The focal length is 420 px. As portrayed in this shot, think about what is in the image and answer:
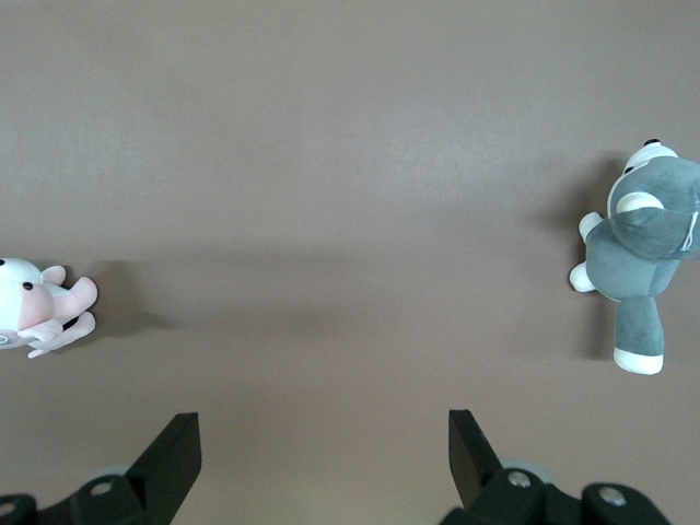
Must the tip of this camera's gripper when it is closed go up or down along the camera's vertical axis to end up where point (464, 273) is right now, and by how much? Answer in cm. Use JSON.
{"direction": "up", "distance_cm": 4.6}

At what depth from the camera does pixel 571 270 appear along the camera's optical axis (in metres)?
0.602

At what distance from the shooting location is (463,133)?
0.587 meters

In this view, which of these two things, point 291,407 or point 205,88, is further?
point 291,407

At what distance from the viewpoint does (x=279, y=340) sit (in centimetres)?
64.8

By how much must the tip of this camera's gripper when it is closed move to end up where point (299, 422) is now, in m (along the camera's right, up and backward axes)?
(-0.074, -0.191, -0.504)

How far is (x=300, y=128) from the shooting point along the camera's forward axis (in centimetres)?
59.9

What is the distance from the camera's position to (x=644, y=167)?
0.466m

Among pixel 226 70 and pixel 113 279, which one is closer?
pixel 226 70

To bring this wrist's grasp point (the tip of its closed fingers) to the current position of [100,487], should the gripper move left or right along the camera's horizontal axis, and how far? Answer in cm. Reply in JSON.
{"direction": "left", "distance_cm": 5.1}

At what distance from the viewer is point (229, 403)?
0.670 m

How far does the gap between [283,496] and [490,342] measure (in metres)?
0.418

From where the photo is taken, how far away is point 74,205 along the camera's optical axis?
63.5 centimetres

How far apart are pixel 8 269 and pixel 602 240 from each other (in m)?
0.746

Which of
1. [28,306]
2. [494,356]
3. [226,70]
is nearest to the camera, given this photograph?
[28,306]

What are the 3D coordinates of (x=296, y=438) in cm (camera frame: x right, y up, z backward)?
(-8.9, -27.7, -67.2)

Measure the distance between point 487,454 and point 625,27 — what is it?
25.69 inches

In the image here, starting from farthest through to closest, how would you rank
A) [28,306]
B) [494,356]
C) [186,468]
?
1. [494,356]
2. [28,306]
3. [186,468]

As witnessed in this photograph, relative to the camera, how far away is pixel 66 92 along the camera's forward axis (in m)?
0.610

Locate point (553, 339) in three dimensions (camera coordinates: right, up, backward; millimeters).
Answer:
(297, -111, -622)

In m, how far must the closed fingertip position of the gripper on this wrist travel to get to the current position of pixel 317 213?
0.473

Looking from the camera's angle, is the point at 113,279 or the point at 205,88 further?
the point at 113,279

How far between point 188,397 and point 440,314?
0.418m

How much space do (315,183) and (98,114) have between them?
0.333 metres

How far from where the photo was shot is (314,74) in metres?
0.587

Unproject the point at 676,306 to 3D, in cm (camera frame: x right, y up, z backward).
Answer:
(46.5, -6.1, -60.1)

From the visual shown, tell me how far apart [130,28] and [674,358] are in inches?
35.98
